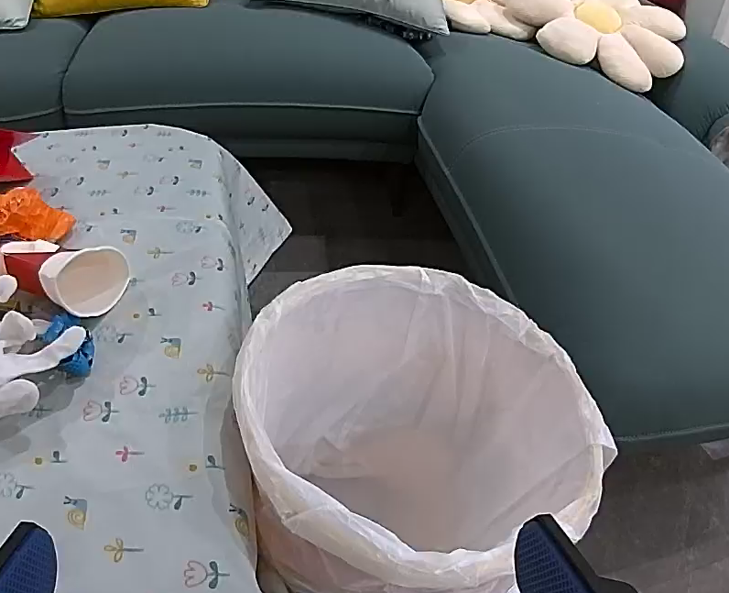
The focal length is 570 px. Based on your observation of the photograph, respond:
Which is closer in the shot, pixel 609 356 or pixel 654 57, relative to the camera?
pixel 609 356

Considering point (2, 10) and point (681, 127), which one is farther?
point (681, 127)

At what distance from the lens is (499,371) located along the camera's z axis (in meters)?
0.45

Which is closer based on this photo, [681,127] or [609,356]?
[609,356]

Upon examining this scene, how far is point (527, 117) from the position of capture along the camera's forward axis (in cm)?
92.8

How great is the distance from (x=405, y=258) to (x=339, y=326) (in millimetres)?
808

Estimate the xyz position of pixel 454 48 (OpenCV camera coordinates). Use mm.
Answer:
(209, -547, 1160)

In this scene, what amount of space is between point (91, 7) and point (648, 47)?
134.9cm

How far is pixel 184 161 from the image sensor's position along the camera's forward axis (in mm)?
555

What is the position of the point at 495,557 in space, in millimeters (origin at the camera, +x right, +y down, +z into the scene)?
(73, 135, 273)

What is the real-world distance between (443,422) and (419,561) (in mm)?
253

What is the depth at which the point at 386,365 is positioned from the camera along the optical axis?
0.48 metres

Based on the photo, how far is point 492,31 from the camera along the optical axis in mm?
1338

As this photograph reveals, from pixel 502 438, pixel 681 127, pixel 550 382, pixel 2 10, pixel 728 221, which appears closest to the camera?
pixel 550 382

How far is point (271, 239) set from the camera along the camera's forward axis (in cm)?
70.6

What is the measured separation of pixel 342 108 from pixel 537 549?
1.03m

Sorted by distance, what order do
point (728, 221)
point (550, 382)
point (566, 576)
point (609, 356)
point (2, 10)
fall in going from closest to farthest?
point (566, 576), point (550, 382), point (609, 356), point (728, 221), point (2, 10)

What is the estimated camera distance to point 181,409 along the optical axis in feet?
1.10

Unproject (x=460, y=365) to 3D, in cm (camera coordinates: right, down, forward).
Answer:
(8.1, 5.6, 47.4)

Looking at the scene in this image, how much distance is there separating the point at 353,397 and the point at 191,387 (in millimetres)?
186

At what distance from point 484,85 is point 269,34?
41.7cm

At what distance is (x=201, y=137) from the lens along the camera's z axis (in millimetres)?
599

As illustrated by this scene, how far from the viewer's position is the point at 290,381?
425 mm
